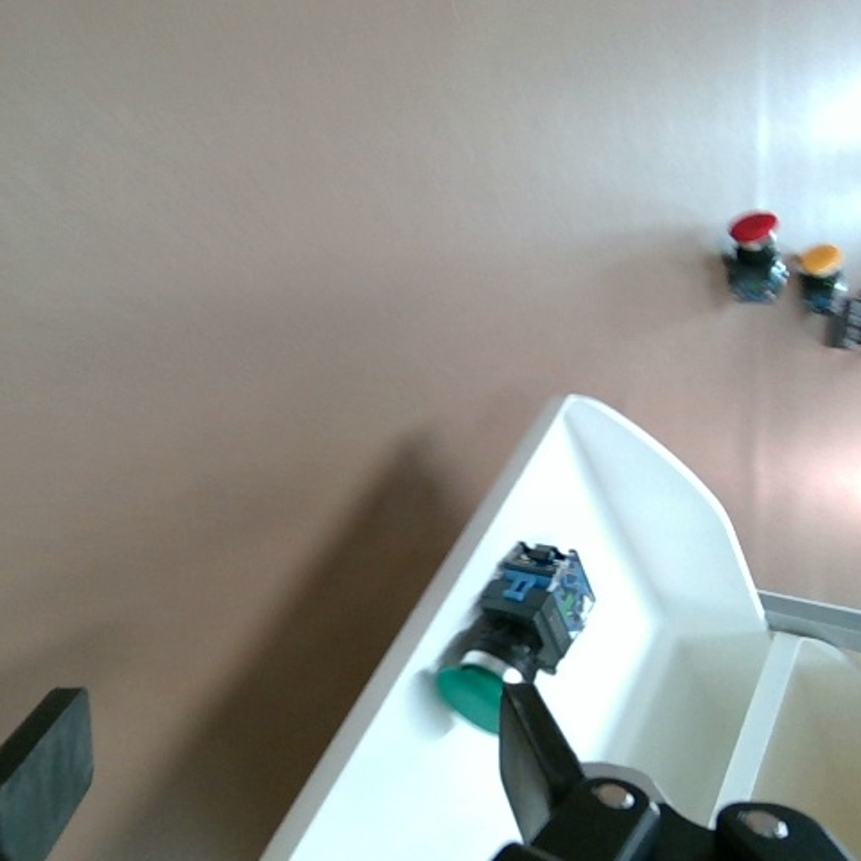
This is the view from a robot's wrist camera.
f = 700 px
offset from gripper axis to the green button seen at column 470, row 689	6 centimetres right; 4 centimetres down
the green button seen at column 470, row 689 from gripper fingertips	12 centimetres
